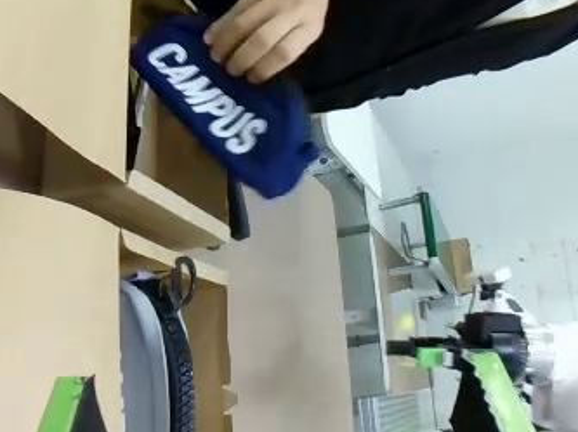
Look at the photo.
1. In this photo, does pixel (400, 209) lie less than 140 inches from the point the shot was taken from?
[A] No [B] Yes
B
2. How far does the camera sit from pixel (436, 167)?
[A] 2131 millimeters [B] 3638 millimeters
B
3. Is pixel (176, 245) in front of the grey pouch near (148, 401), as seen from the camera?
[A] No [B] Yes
A
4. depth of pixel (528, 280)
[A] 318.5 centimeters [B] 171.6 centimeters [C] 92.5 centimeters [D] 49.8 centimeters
A
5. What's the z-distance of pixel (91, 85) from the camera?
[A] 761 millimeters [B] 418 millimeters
B
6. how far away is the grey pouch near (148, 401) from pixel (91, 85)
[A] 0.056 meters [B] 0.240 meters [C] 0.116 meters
B
